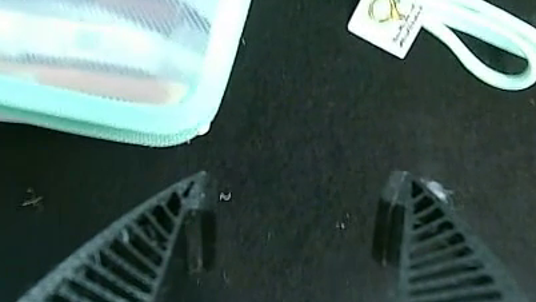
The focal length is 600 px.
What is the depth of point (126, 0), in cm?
24.8
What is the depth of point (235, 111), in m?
0.265
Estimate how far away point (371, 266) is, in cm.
25.2
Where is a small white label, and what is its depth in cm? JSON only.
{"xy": [387, 20], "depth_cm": 27.0}
